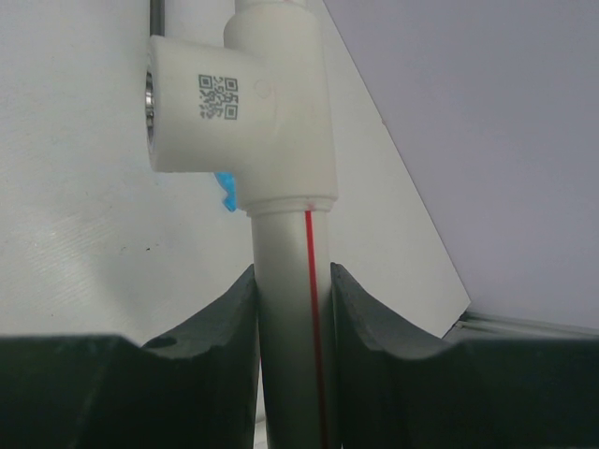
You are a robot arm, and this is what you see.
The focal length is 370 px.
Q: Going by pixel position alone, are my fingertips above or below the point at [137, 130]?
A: below
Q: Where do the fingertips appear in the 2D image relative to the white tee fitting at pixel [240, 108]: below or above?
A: below
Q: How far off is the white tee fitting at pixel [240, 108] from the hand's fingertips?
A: 3.0 in
